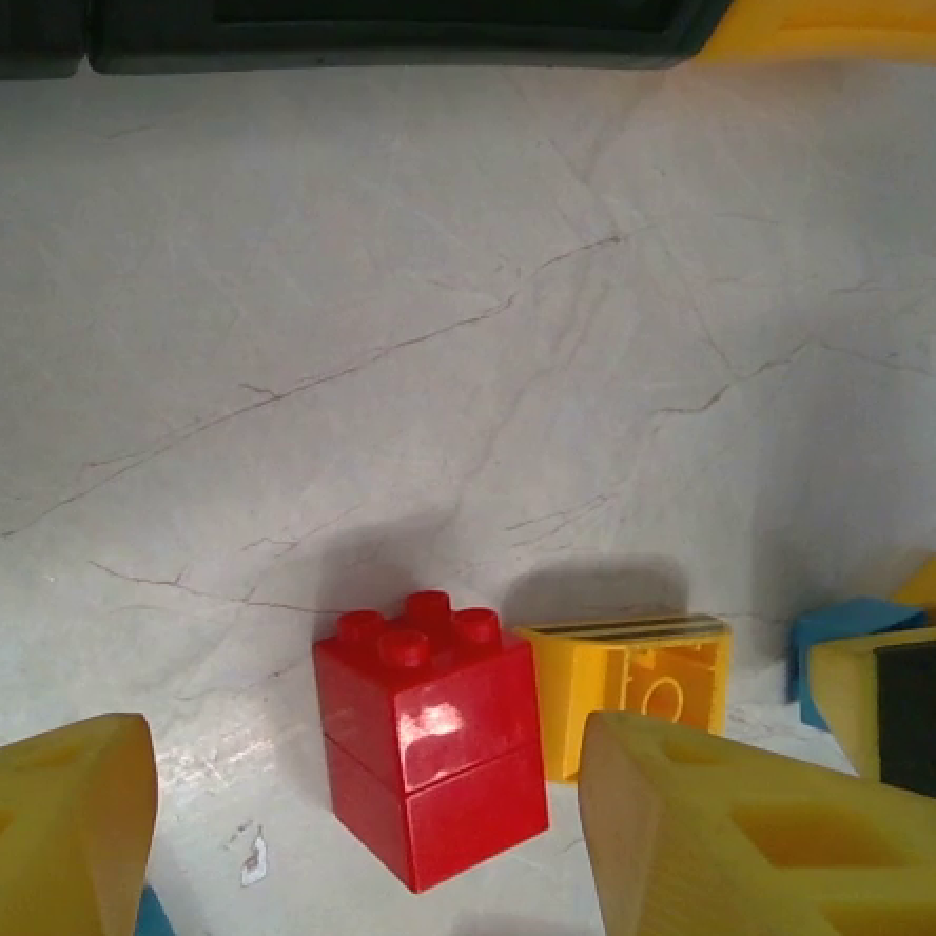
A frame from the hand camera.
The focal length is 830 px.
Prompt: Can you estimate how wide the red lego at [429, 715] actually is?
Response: Approximately 4.2 centimeters.

